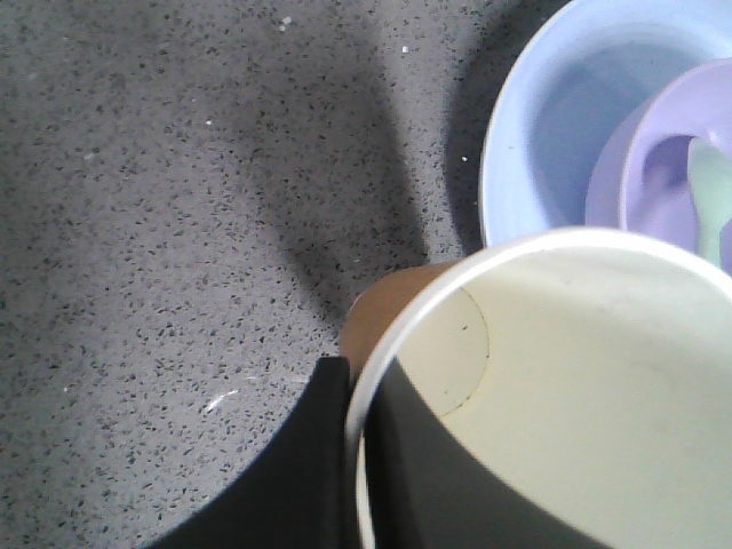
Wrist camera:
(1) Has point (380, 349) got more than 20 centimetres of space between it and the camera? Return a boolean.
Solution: false
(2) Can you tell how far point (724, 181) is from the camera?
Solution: Its depth is about 11.5 inches.
